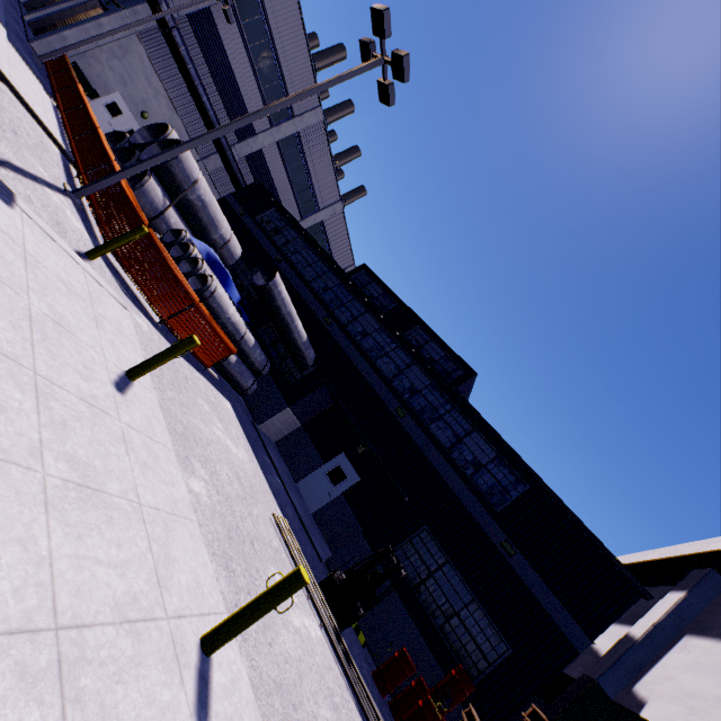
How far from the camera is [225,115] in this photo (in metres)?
25.0

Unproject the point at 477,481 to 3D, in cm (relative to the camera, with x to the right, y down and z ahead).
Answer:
(423, 440, 1309)

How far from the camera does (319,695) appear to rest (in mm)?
5945

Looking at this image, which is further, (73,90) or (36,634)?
(73,90)

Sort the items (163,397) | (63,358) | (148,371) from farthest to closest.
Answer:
1. (163,397)
2. (148,371)
3. (63,358)

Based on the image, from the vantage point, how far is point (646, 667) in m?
10.0

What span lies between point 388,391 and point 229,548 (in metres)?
10.2

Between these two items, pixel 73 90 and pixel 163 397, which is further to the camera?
pixel 73 90

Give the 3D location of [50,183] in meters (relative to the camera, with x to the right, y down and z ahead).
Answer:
(-7.21, -4.12, 8.38)

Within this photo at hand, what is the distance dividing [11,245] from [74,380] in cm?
218

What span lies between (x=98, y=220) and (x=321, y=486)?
12.2 metres

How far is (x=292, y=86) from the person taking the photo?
2592cm

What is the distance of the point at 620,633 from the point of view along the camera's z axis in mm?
12836

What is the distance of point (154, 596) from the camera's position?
3.46 m

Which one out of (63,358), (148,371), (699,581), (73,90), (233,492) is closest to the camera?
(63,358)

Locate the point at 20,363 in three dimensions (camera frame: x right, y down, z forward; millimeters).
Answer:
(-3392, 28, 3600)

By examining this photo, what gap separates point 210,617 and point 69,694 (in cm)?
203

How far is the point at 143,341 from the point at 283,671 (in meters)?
6.78

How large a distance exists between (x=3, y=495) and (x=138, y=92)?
2794 centimetres

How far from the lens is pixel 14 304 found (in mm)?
4059

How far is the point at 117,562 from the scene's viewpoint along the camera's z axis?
3264mm

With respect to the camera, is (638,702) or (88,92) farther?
(88,92)

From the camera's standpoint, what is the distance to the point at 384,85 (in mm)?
11734
